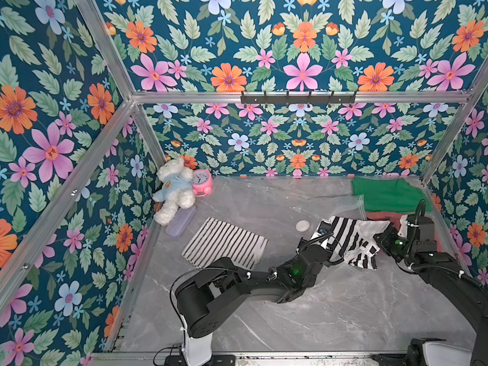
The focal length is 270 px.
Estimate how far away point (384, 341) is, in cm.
80.5
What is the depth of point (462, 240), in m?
1.039
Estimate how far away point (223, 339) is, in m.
0.809
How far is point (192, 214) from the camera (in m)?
1.074
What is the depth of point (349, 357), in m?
0.777
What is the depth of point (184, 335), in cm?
55.1
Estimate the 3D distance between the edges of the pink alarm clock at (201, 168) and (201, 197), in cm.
13.7
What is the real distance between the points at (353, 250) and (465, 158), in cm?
55.6
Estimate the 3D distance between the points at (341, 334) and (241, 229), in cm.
50.6
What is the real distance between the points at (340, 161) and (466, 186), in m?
0.490
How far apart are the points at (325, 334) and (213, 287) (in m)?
0.449
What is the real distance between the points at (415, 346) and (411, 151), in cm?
78.8
